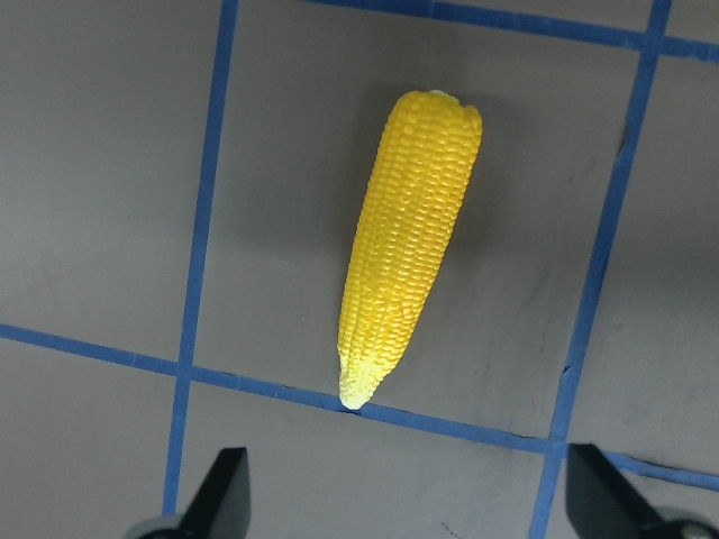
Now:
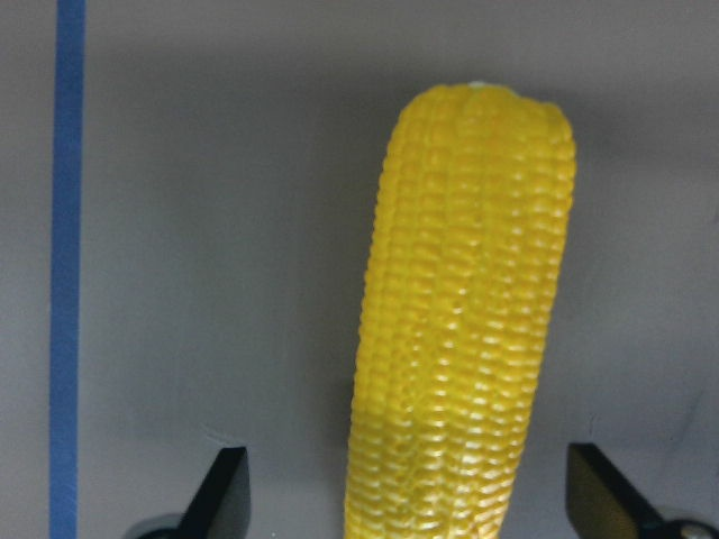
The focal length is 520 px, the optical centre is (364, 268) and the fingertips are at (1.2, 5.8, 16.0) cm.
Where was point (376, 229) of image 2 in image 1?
[376, 159]
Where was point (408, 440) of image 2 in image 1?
[374, 260]
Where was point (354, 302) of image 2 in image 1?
[361, 198]
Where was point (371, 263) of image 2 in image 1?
[371, 176]
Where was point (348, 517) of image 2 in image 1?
[343, 300]
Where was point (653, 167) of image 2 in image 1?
[538, 146]
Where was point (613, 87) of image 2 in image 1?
[523, 97]
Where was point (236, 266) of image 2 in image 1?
[302, 172]
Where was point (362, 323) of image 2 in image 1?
[363, 207]
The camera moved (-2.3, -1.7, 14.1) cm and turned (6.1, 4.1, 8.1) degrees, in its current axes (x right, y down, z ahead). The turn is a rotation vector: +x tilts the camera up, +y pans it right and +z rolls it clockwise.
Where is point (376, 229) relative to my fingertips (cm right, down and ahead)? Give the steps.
In image 1: (376, 159)
Lens distortion: small
With the camera's turn undone = (376, 159) rotated by (-6.1, -4.1, -8.1) degrees = (328, 217)
Parallax in x = 328 - 376 = -48 px
Pixels from centre = 328 - 364 = -36 px
Depth = (focal length * move right - pixels from centre * move ahead) / parallax = (520 * (-2.3) - (-36) * 14.1) / (-48) = (-1196 - (-507.6)) / (-48) = -688.4 / (-48) = 14.3 cm
Right of the camera = (x - centre x) * depth / focal length = (376 - 364) * 14.3 / 520 = 0.3 cm
Down from the camera = (y - centre y) * depth / focal length = (229 - 268) * 14.3 / 520 = -1.1 cm
Offset = (right, down, depth) - fingertips = (0.3, -1.1, 14.3) - (1.2, 5.8, 16.0) = (-0.9, -6.9, -1.7) cm
If I closed now, would that point be between the fingertips? no
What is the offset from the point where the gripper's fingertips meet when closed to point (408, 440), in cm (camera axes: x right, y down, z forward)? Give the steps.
In image 1: (374, 260)
Lens distortion: small
With the camera's turn undone = (374, 260) rotated by (-6.1, -4.1, -8.1) degrees = (340, 317)
Parallax in y = 317 - 440 = -123 px
Pixels from centre = 317 - 268 = 49 px
Depth = (focal length * move down - pixels from centre * move ahead) / parallax = (520 * (-1.7) - 49 * 14.1) / (-123) = (-884 - 690.9) / (-123) = -1574.9 / (-123) = 12.8 cm
Right of the camera = (x - centre x) * depth / focal length = (408 - 364) * 12.8 / 520 = 1.1 cm
Down from the camera = (y - centre y) * depth / focal length = (440 - 268) * 12.8 / 520 = 4.2 cm
Offset = (right, down, depth) - fingertips = (1.1, 4.2, 12.8) - (1.2, 5.8, 16.0) = (-0.1, -1.6, -3.2) cm
If I closed now, would that point be between the fingertips? no
